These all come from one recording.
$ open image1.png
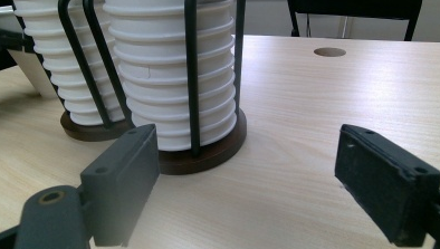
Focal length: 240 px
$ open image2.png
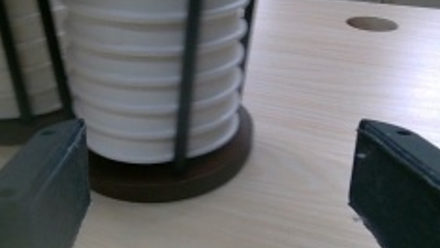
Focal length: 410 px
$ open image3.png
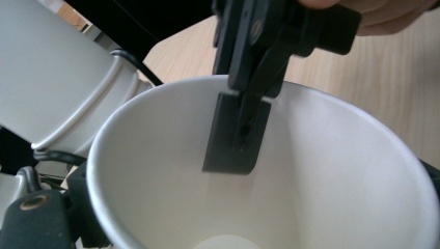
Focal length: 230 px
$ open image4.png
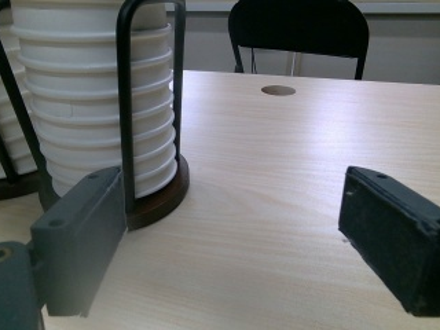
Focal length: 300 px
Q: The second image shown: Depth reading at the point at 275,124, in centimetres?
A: About 25.8 centimeters
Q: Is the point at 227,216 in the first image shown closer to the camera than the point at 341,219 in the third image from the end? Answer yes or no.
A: Yes
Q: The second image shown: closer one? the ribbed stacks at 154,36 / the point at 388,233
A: The point at 388,233
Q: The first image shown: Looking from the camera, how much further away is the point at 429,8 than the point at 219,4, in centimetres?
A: About 100.5 centimeters
